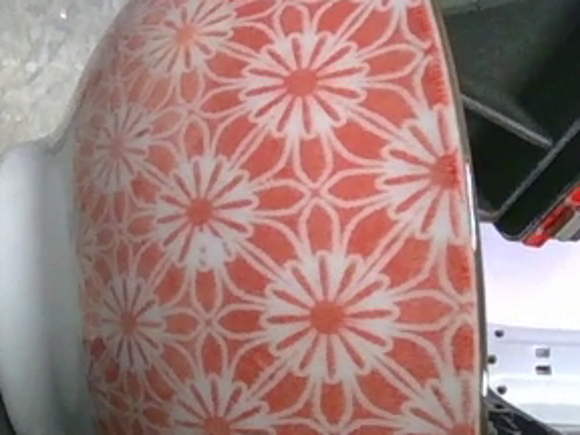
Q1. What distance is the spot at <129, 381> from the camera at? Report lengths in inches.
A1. That's 3.8 in.

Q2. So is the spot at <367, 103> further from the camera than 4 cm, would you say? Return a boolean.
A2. true

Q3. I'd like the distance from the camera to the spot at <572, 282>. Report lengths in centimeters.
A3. I'd say 78.4 cm.

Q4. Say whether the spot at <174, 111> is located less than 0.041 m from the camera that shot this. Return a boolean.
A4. false

